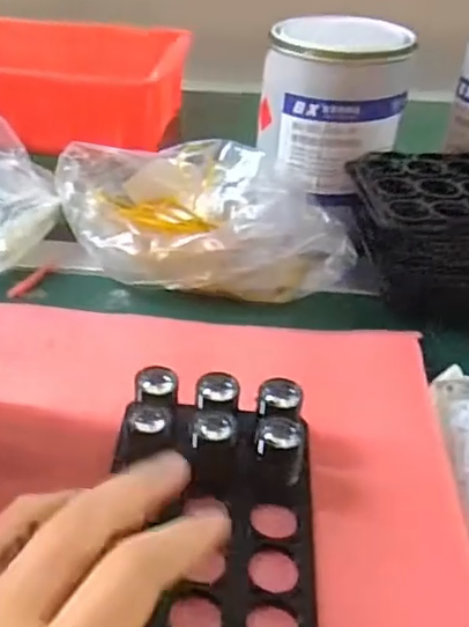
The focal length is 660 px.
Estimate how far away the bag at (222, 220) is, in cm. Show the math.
Opposite edges: (58, 196), (350, 239)
Actual size: about 21.1 cm
Apparent size = sqrt((350 - 58)^2 + (239 - 196)^2) = 295 px
Depth = focal length * actual size / apparent size = 660 * 21.1 / 295 = 47.2 cm
